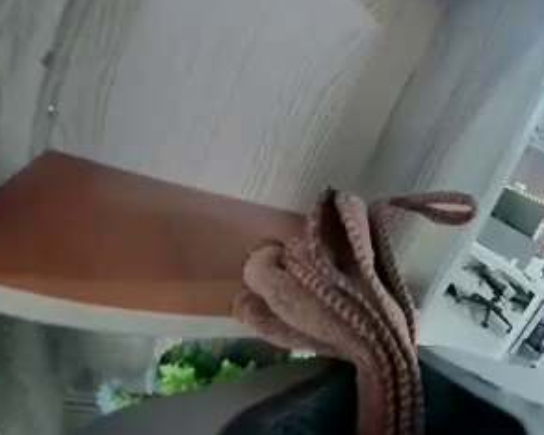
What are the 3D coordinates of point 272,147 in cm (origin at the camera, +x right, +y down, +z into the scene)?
(-0.1, -5.5, 22.5)

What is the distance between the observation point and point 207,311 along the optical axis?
4.68 inches

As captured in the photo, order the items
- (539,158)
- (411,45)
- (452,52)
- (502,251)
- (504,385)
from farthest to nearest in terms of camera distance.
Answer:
(539,158) → (502,251) → (411,45) → (452,52) → (504,385)

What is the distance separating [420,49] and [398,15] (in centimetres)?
3.9

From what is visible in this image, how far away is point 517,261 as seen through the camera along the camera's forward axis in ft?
5.030

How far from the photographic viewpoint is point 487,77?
0.140 m

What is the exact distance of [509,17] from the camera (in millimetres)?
125

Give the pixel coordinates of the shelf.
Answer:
[112,240]

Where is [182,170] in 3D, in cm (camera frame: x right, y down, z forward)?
(-6.7, -3.4, 21.8)

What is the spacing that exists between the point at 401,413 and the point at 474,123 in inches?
6.93

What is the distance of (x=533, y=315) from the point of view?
4.820ft

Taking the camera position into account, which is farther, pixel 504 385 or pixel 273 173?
pixel 273 173

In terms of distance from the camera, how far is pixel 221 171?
0.742 ft

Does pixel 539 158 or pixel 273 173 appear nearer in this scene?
pixel 273 173

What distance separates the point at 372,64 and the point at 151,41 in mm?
165

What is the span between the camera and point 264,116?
0.695ft

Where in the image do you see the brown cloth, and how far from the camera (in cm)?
(355, 298), 8.5 cm

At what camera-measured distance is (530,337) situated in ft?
5.099

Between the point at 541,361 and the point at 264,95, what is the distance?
3332 mm
